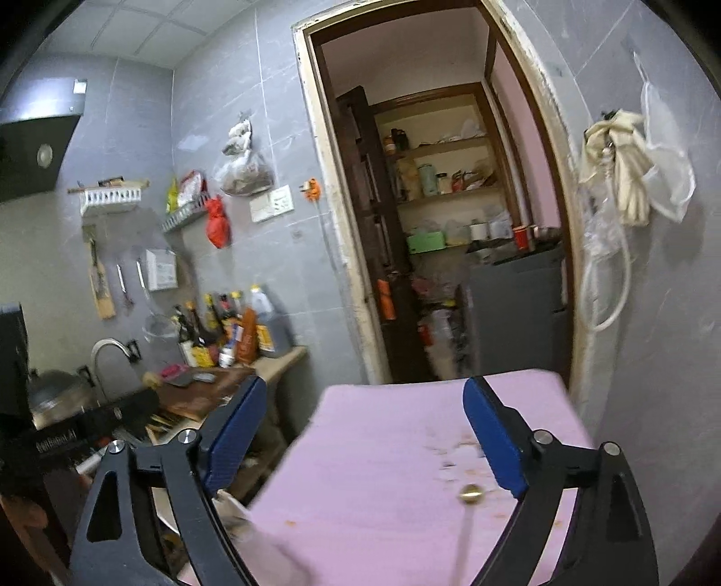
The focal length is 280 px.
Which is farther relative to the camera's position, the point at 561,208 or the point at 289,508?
the point at 561,208

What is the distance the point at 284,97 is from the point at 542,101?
0.840 metres

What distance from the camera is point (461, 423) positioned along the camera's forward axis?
0.418 m

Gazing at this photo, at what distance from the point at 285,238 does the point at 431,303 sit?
1.308 meters

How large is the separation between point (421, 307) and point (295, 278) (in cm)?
114.8

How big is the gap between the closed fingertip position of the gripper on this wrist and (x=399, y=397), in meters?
0.435

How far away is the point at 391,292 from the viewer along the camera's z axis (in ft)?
5.366

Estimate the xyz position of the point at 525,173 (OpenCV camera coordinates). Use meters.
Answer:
(1.019, -0.819, 1.381)

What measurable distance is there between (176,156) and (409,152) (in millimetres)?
1563

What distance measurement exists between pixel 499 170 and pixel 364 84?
4.002 feet

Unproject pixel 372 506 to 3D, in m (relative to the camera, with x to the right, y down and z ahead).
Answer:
(0.013, 0.268, 0.296)

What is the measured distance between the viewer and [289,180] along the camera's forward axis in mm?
816

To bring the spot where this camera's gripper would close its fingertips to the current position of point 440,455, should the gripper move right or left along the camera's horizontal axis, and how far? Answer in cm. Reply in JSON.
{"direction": "right", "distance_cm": 11.6}

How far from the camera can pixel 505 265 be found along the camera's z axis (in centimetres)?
102.0

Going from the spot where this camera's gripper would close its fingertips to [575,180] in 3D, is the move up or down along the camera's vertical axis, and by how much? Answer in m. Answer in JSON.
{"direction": "up", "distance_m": 0.384}

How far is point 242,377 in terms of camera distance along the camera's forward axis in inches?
28.67

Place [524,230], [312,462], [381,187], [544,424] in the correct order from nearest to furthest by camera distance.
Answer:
1. [544,424]
2. [312,462]
3. [524,230]
4. [381,187]

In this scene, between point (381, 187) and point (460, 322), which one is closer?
point (381, 187)

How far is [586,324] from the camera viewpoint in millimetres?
558

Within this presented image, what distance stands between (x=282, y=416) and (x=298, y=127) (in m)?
1.139

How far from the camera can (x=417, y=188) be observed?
1.884m

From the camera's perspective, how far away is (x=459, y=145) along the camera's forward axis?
1723 mm

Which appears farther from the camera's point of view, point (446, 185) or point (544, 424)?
point (446, 185)

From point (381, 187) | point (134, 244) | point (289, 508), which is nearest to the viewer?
point (289, 508)

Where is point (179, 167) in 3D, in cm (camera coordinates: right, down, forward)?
(-83.9, -62.5, 95.3)

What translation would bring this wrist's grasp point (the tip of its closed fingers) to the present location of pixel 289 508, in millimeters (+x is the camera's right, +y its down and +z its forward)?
(-106, 257, 180)

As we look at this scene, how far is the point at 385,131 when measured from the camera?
6.117 feet
